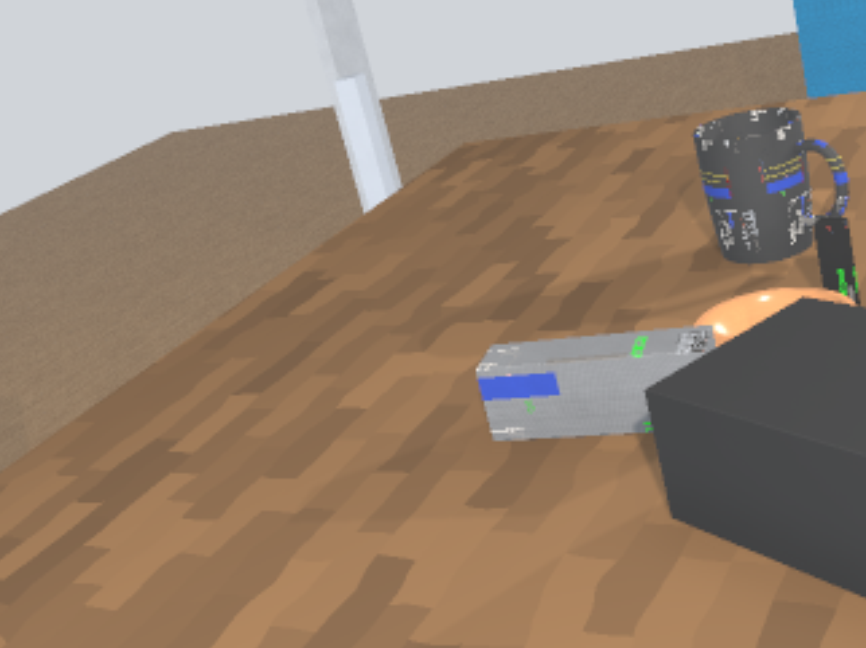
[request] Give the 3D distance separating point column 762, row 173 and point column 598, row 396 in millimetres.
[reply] ~291 mm
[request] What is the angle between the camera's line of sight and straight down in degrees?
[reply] ~69°
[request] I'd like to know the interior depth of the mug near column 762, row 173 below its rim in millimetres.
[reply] ~101 mm
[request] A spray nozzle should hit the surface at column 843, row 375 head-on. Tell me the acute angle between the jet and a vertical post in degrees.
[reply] ~0°
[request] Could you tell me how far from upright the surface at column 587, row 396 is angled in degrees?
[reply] ~0°
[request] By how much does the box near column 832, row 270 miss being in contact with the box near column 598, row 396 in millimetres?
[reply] ~143 mm
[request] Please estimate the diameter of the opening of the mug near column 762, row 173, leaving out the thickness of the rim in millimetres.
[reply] ~78 mm
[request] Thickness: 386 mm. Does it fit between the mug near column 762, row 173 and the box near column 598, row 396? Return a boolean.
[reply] False
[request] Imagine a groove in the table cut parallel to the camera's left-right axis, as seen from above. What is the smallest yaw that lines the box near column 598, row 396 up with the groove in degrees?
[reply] ~19°
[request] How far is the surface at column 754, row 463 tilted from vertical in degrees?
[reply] ~0°
